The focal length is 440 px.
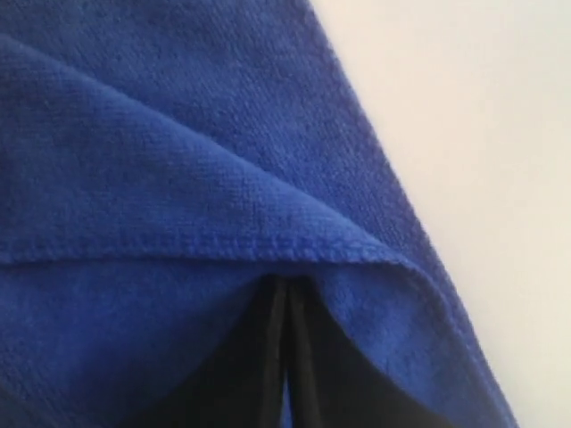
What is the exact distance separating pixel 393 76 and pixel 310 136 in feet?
0.078

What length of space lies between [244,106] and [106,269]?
51mm

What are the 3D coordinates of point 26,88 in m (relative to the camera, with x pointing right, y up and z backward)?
(-0.059, 0.024, -0.101)

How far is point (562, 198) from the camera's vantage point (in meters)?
0.116

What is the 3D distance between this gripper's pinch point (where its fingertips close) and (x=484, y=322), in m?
0.057

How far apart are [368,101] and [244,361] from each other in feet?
0.210

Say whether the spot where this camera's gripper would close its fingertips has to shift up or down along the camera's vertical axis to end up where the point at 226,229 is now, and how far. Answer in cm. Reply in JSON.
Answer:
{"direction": "up", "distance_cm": 2.4}

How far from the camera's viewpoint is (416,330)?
0.118m

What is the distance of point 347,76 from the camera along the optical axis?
103 millimetres

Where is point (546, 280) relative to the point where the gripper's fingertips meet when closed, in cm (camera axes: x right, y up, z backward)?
(7.3, 0.8, -0.3)

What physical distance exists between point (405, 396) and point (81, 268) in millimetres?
78

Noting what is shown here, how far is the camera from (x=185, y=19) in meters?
0.103

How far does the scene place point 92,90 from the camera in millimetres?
102

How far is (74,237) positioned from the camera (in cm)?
10.2

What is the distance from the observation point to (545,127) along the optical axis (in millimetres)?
111

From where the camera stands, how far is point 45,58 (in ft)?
0.334

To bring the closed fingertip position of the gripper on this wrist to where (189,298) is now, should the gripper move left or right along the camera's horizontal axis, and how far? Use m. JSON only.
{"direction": "left", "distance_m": 0.023}

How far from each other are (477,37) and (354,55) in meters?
0.029

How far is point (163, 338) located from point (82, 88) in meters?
0.062

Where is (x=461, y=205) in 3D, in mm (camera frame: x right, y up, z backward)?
(46, -3, -114)

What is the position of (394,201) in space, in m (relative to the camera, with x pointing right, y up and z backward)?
(0.028, -0.002, -0.111)

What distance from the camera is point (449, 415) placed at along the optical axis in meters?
0.124
